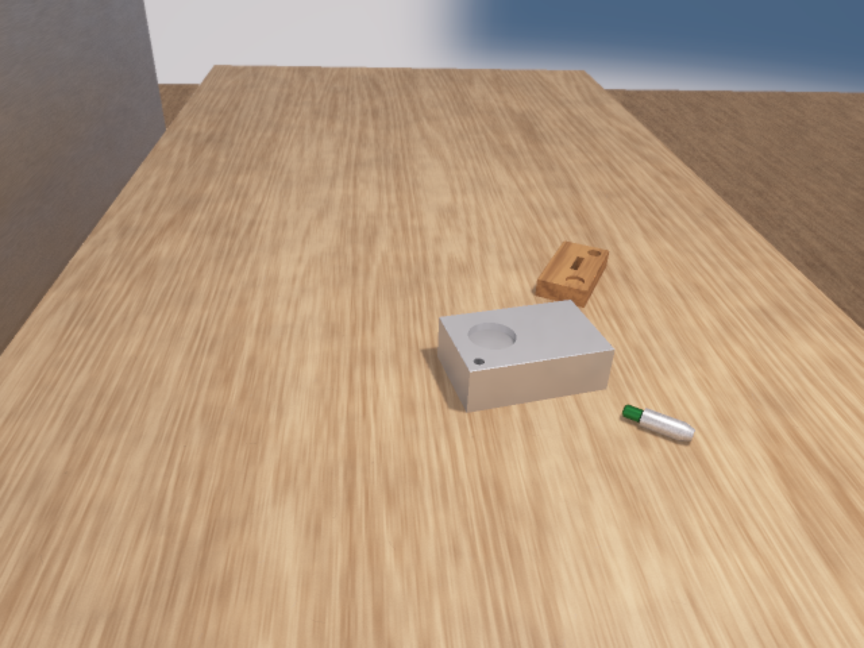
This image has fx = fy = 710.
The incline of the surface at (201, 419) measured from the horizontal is 0 degrees.
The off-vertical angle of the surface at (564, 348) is 89 degrees.
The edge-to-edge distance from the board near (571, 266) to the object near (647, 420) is 14.6 cm.
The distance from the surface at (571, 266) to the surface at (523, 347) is 18.0 cm.
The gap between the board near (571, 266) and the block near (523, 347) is 5.4 cm.
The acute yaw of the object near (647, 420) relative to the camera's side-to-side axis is 32 degrees.
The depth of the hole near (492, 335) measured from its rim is 0.6 cm.
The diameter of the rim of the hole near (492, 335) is 3.6 cm.
